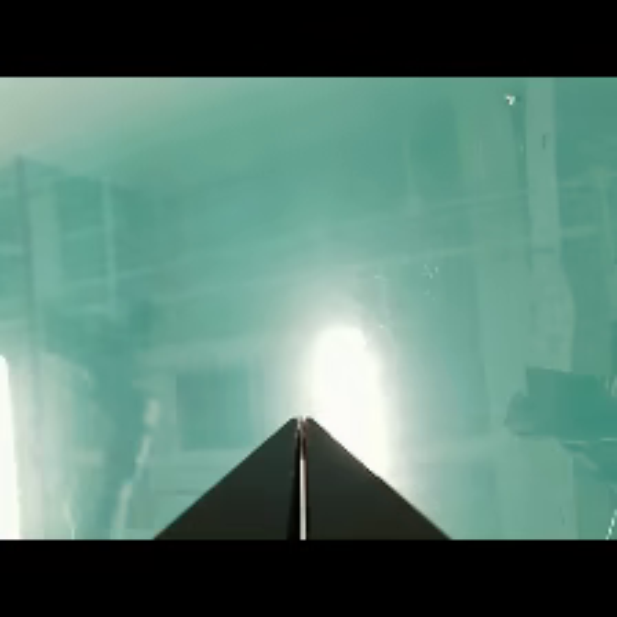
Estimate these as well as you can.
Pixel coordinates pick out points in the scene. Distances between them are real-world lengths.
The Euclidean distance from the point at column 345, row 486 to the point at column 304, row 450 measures 2 centimetres.
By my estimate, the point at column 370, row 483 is 13 centimetres from the camera.
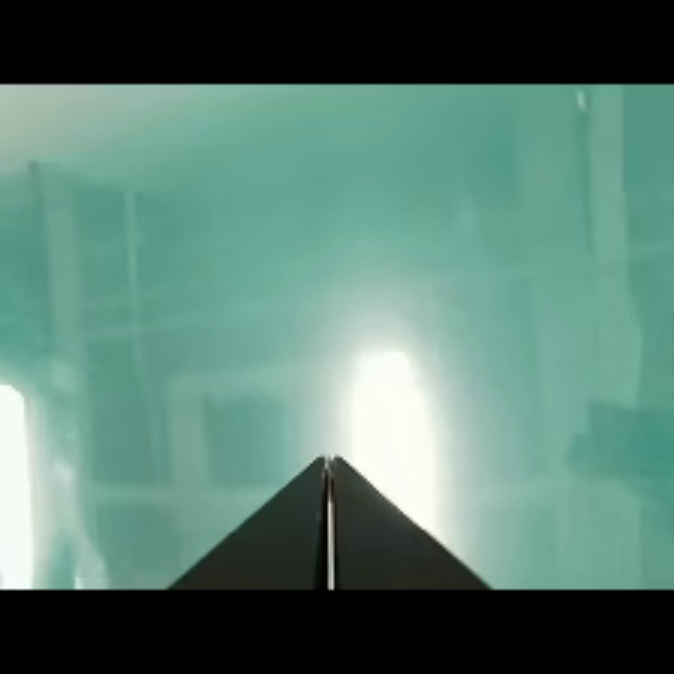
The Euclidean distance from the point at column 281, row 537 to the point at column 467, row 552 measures 26 centimetres.
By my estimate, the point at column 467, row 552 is 36 centimetres from the camera.
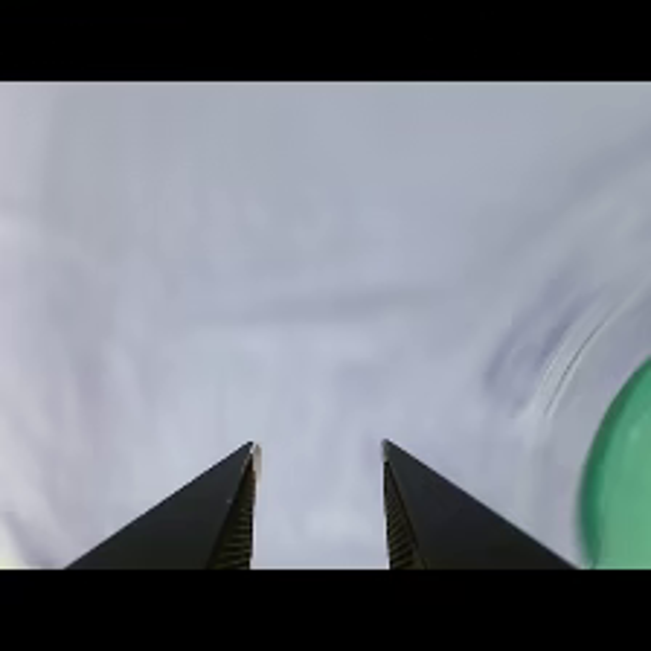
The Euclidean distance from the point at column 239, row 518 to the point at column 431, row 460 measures 19 centimetres.
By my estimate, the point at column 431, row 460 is 32 centimetres from the camera.
